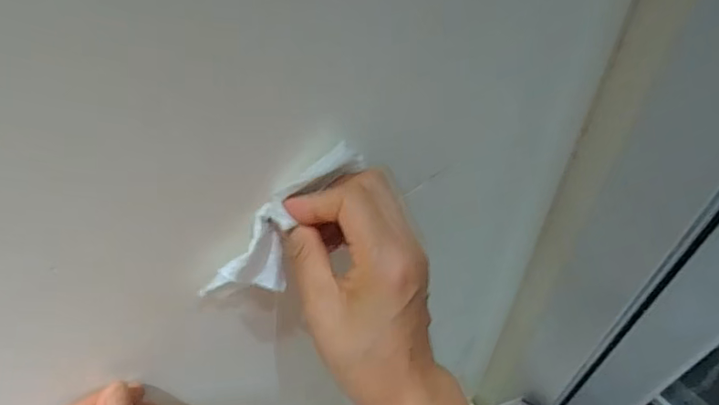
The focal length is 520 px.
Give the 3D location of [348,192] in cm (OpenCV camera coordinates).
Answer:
(-0.6, -0.5, 26.6)

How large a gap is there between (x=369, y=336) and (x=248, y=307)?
113 millimetres

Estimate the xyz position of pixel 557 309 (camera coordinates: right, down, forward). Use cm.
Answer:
(28.9, 15.6, 75.9)

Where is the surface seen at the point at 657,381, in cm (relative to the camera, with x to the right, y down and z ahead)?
(43.0, 25.9, 75.3)

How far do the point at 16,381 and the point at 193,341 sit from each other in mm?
273

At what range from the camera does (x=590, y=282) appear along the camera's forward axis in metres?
0.691

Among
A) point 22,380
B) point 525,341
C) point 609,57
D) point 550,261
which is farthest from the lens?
point 525,341

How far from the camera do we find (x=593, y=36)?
0.424 m

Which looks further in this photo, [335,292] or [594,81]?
[594,81]

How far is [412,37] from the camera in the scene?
0.528m

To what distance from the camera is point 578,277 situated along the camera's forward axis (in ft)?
2.270

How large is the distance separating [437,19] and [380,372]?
14.43 inches

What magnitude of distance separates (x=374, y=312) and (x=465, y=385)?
68.8 centimetres

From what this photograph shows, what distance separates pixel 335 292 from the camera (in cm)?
27.3

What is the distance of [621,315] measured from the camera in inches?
28.03

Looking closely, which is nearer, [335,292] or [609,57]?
[335,292]

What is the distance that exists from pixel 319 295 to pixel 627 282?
52.7 centimetres

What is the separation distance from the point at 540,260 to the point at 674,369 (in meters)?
0.245

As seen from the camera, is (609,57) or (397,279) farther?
(609,57)

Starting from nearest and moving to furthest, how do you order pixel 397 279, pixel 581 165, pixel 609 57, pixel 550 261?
1. pixel 397 279
2. pixel 609 57
3. pixel 581 165
4. pixel 550 261

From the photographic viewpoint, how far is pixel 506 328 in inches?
31.89

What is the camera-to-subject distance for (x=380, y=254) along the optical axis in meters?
0.254

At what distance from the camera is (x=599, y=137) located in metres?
0.573
